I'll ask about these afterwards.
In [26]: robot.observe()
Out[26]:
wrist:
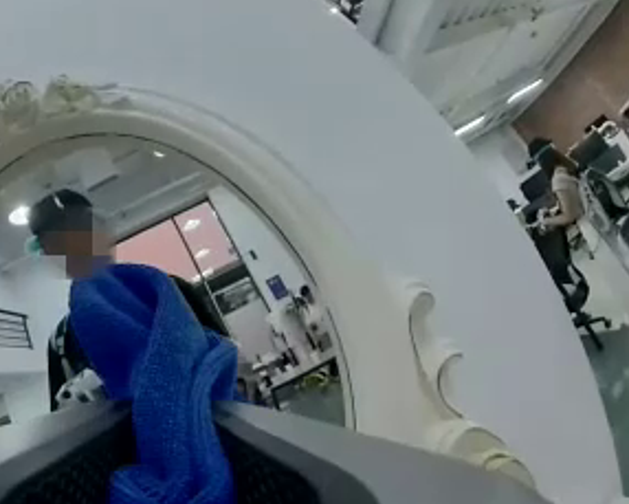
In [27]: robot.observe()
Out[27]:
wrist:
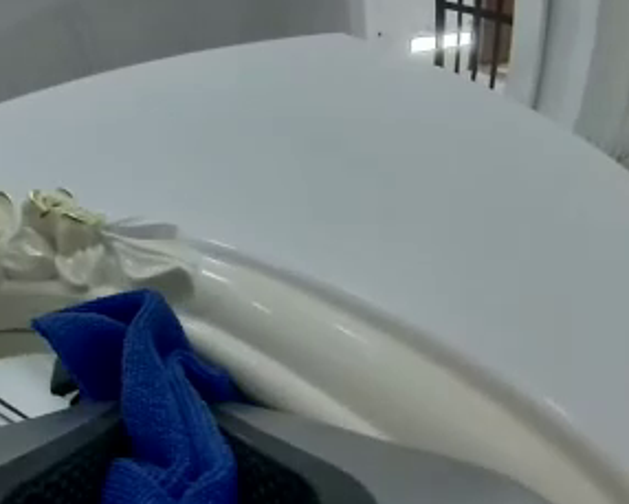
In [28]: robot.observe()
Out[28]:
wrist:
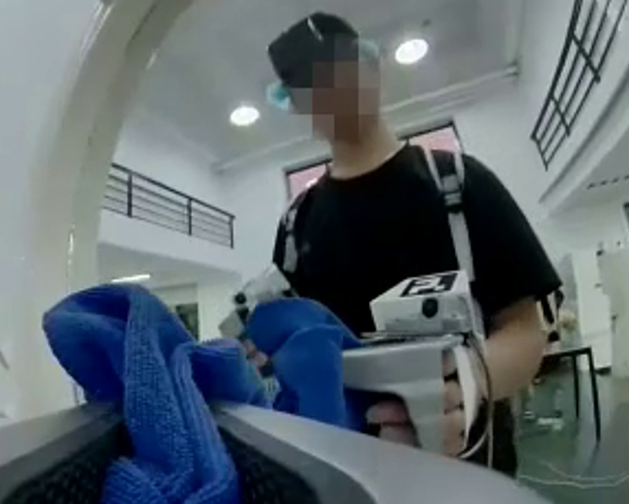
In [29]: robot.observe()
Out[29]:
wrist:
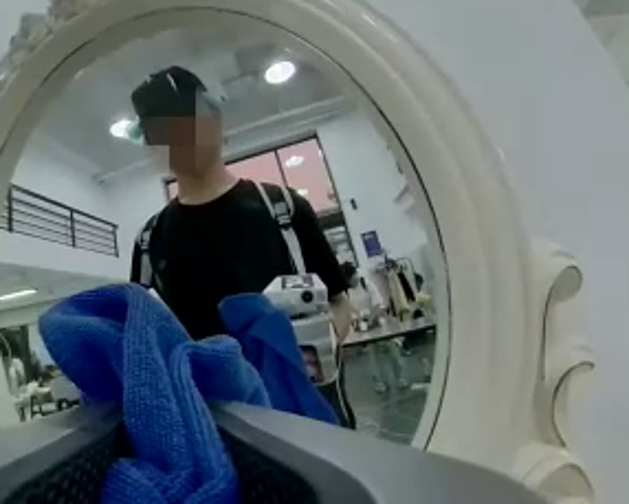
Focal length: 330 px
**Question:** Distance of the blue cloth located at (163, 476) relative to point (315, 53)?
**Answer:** about 30.4 cm

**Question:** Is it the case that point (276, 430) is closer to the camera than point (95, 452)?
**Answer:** nope

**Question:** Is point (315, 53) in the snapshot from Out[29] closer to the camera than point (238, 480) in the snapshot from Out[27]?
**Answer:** nope

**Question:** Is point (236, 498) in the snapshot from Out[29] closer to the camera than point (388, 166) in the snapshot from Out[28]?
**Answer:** yep

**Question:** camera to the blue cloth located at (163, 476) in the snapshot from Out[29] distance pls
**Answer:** about 7.2 cm

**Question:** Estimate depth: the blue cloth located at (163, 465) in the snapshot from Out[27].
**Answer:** about 7.5 cm

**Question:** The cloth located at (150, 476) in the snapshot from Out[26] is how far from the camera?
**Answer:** about 7.2 cm

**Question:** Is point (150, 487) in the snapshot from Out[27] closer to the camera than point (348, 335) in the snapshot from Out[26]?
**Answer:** yep

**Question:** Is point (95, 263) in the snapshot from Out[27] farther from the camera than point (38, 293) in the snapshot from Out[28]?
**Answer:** nope

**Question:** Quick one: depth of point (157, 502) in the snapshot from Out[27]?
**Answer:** about 6.5 cm

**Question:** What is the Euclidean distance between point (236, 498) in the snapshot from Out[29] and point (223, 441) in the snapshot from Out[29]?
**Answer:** about 1.6 cm

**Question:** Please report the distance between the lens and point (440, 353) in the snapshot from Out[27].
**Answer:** about 10.2 cm

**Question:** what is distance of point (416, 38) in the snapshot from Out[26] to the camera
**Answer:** about 244.8 cm

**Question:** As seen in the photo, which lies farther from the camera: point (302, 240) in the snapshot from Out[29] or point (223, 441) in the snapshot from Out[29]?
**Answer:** point (302, 240) in the snapshot from Out[29]

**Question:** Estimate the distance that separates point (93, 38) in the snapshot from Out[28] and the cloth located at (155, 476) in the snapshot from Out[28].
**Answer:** about 33.8 cm

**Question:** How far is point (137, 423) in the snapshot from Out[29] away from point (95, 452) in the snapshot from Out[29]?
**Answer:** about 1.5 cm

